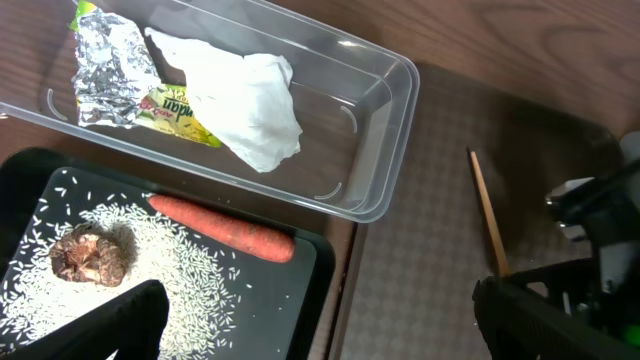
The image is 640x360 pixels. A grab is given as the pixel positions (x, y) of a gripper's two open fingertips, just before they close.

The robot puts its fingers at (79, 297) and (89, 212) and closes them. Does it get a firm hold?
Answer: Yes

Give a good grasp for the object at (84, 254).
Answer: [[87, 292], [105, 219]]

